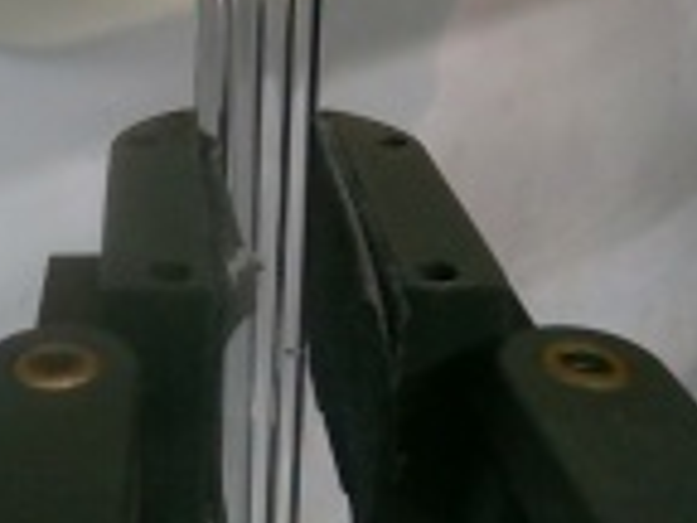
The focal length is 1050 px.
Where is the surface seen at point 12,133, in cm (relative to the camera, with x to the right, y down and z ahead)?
(-7.0, -2.7, 21.2)

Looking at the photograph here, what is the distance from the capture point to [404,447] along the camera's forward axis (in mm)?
82

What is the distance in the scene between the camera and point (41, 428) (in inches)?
2.54

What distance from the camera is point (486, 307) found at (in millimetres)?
81

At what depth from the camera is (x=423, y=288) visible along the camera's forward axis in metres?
0.080

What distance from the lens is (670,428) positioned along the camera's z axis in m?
0.072

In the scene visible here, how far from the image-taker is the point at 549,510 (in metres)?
0.069

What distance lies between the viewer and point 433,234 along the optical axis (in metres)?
0.087

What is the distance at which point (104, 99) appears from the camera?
227 mm

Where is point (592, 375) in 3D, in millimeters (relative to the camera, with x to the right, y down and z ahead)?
(16, 7, 77)

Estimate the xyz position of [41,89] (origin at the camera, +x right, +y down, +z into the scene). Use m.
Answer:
(-0.066, -0.037, 0.216)

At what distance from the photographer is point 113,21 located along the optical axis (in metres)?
0.182

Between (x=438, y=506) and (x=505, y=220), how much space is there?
0.246 m
